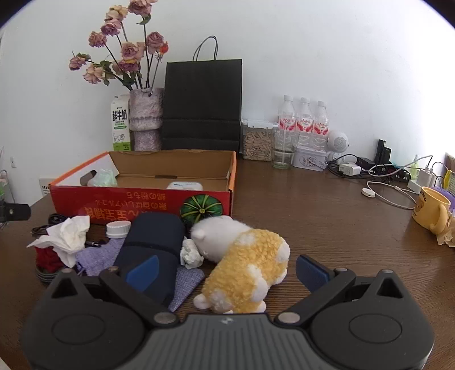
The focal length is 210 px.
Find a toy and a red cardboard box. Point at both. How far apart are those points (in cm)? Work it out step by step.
Toy: at (253, 263), depth ≈ 17.8 cm
Red cardboard box: at (144, 175), depth ≈ 50.1 cm
Gap in the image plane ≈ 26.4 cm
Depth gap = 50.1 − 17.8 = 32.3 cm
Total distance = √(gap in the image plane² + depth gap²) = √(26.4² + 32.3²) = 41.7 cm
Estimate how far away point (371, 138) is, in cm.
67.3
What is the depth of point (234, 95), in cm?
57.3
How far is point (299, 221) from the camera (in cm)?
34.8
